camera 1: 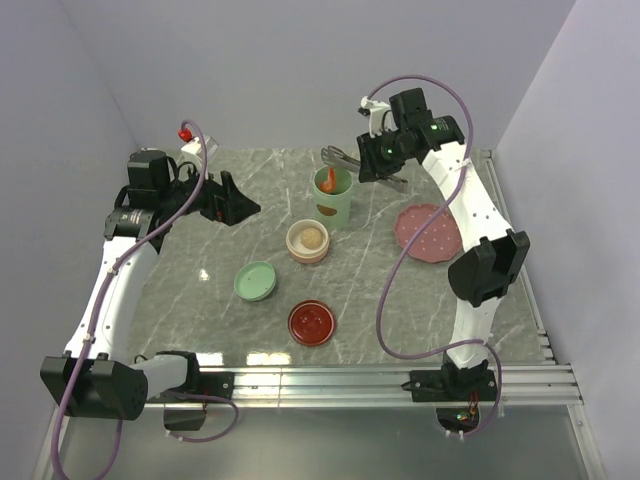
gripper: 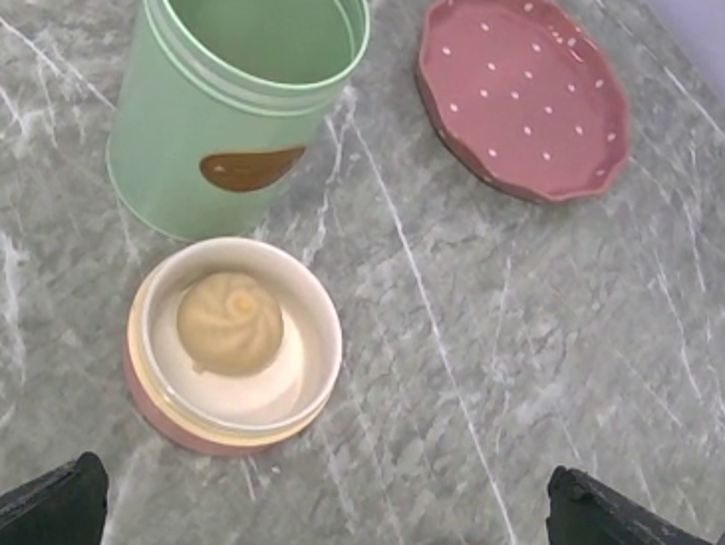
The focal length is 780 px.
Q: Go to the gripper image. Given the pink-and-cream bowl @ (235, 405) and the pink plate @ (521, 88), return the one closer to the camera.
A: the pink-and-cream bowl
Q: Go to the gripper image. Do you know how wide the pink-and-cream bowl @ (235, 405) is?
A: 116 mm
